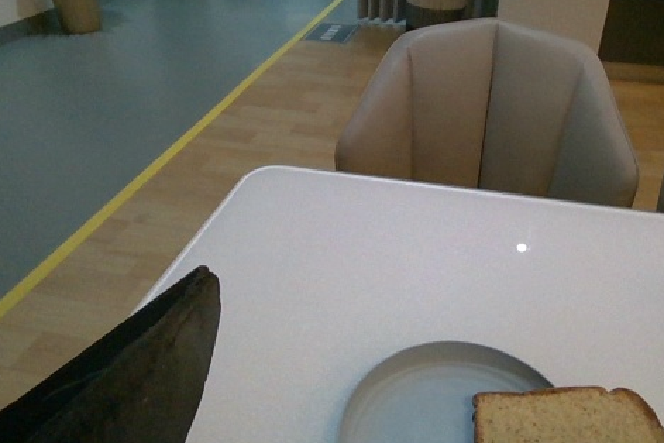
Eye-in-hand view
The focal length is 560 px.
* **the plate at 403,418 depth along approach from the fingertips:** 22.6cm.
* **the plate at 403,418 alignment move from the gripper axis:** Left 0.1cm; down 34.2cm.
